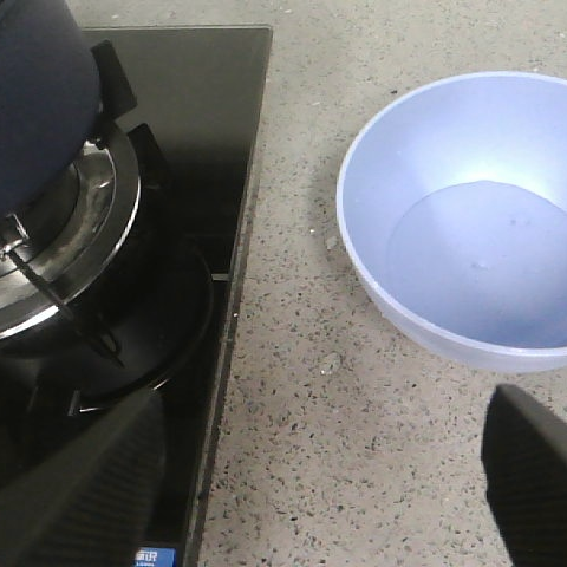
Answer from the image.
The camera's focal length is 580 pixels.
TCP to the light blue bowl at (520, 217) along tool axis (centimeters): 20.4
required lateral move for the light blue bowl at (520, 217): right
